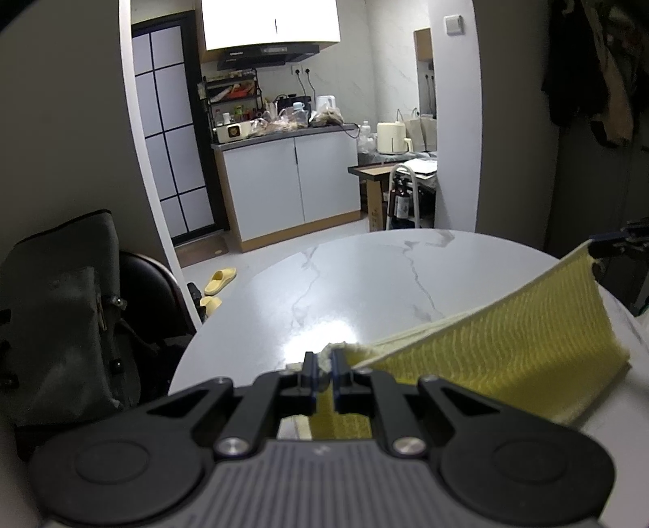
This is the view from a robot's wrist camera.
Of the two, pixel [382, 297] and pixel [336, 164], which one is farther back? pixel [336, 164]
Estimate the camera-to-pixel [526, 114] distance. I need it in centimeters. 102.3 cm
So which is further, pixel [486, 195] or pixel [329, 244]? pixel [486, 195]
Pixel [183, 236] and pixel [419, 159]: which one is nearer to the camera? pixel [419, 159]
